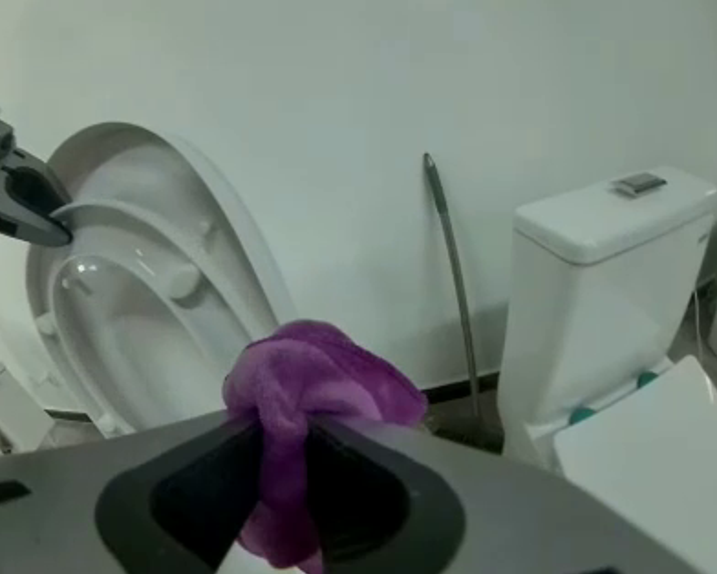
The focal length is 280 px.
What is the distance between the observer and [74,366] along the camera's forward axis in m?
0.28

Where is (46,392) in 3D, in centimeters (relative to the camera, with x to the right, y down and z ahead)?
(-172.5, 66.1, 88.9)

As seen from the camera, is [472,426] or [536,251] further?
[472,426]

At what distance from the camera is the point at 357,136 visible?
513mm

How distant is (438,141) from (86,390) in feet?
2.63

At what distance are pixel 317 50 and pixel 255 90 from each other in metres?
0.14

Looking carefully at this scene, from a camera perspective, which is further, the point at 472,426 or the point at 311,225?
the point at 472,426

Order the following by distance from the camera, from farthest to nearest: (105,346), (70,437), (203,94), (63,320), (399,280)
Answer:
(70,437) → (399,280) → (203,94) → (105,346) → (63,320)

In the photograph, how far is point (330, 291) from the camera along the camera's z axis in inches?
26.77

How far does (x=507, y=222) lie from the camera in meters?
0.64

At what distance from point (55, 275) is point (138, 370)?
0.20 meters

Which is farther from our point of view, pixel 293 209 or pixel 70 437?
pixel 70 437

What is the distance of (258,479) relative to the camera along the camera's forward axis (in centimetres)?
9.3

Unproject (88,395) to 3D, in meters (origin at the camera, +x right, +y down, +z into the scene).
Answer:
(-0.429, 0.193, 0.300)

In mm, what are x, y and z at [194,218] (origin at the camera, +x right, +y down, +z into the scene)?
(-180, -78, 266)

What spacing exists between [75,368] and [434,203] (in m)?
0.76

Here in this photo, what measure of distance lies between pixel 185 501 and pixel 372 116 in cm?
59.6

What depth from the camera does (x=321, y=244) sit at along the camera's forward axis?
0.61m

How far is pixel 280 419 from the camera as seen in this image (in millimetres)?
95

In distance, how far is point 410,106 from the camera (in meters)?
0.50

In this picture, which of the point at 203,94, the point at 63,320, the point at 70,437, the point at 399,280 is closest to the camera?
the point at 63,320

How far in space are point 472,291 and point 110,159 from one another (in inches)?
31.19

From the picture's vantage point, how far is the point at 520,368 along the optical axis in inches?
18.58
